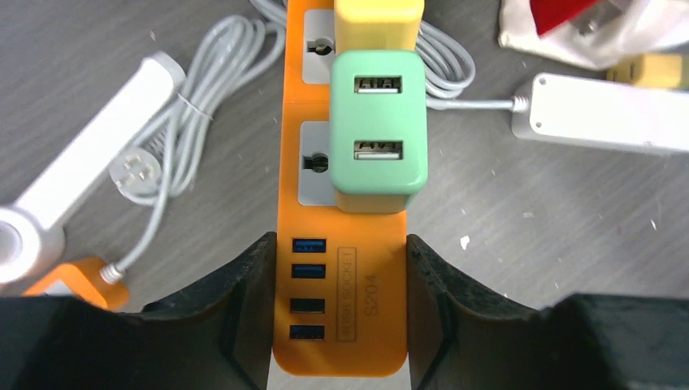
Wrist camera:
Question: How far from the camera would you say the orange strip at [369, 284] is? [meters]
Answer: 0.12 m

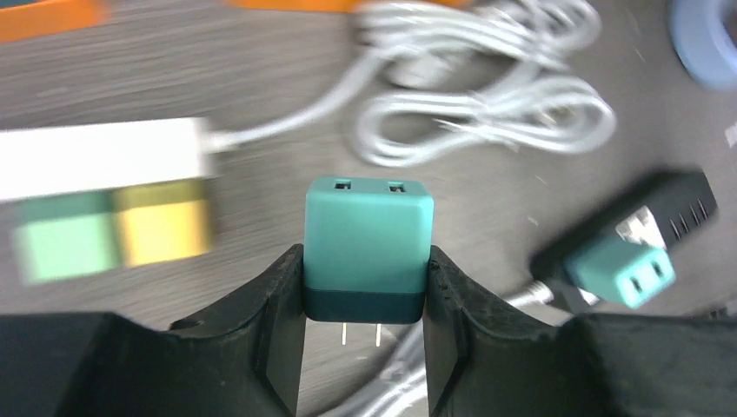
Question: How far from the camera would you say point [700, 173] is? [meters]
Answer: 0.29 m

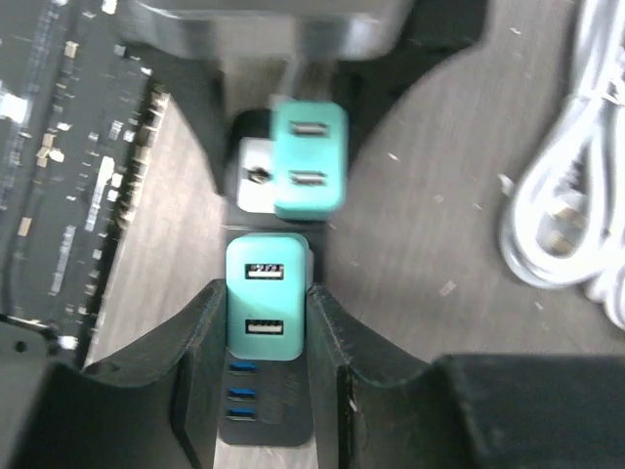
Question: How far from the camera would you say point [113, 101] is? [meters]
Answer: 0.22 m

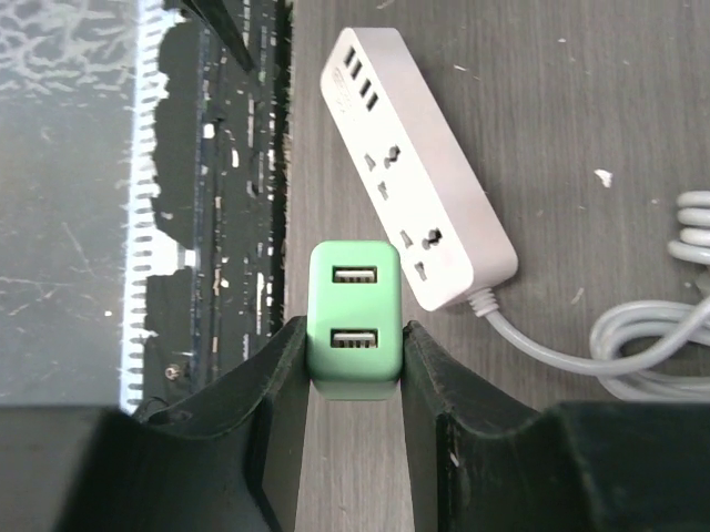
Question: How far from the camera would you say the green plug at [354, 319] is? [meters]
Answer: 0.13 m

